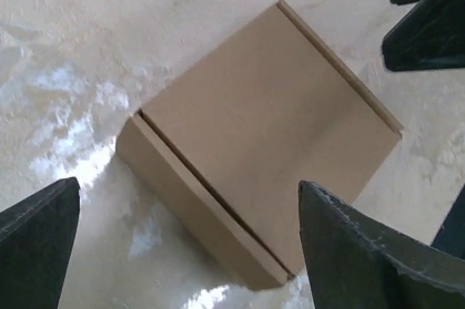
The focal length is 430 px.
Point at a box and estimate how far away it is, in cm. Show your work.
Pixel: (269, 113)
Opposite edges: (183, 223), (348, 71)
Size in the image = sqrt((348 - 183)**2 + (223 - 71)**2) = 224 px
Real size ~ 12.1 cm
Depth = focal length * real size / size in the image = 430 * 12.1 / 224 = 23.2 cm
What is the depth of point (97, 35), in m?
0.264
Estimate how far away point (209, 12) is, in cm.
29.7
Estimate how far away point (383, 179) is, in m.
0.295
